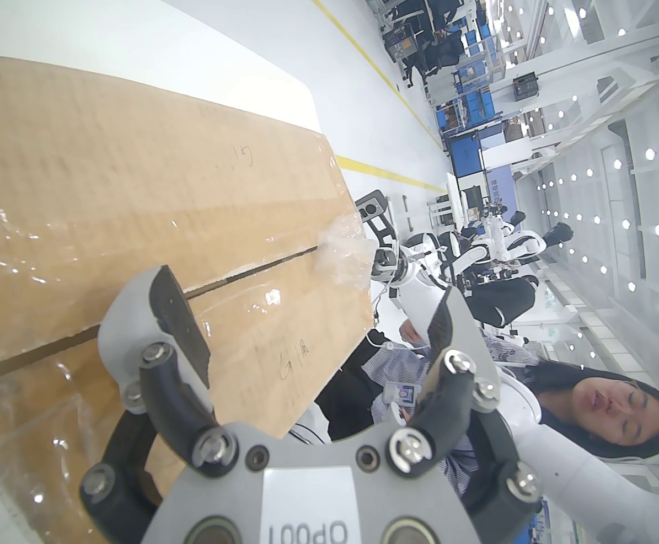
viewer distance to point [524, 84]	616.6 cm
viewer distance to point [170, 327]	8.4 cm
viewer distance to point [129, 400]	7.6 cm
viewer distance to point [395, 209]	321.8 cm
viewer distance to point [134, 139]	12.5 cm
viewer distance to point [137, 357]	7.7 cm
